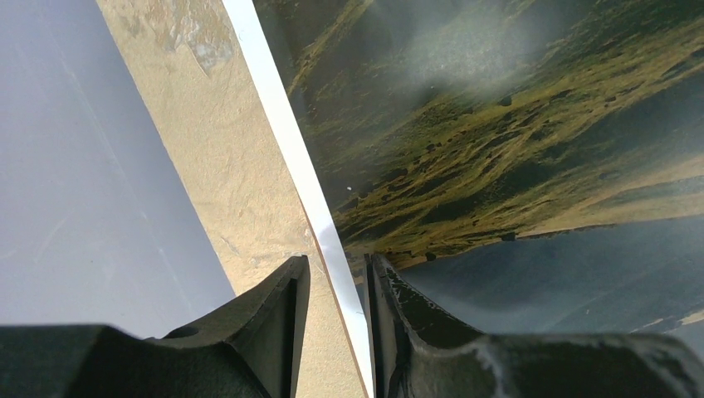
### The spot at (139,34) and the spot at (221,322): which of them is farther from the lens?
That's the spot at (139,34).

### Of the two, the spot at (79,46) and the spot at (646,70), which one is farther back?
The spot at (79,46) is farther.

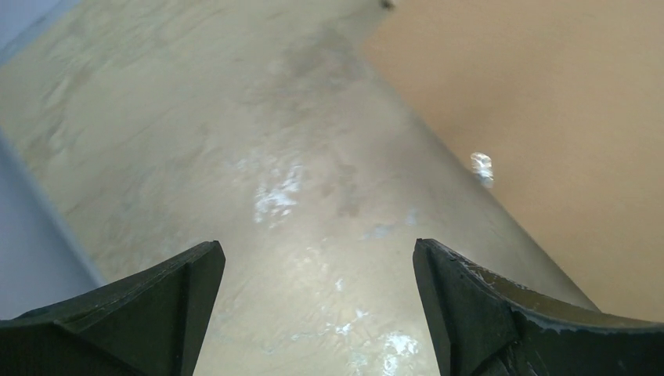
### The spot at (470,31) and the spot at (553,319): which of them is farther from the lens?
That's the spot at (470,31).

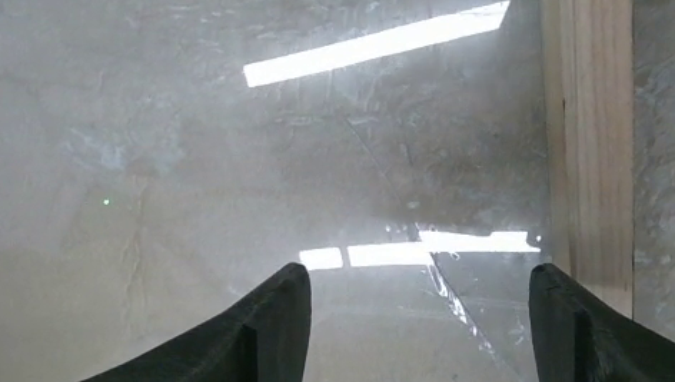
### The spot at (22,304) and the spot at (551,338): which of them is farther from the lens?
That's the spot at (22,304).

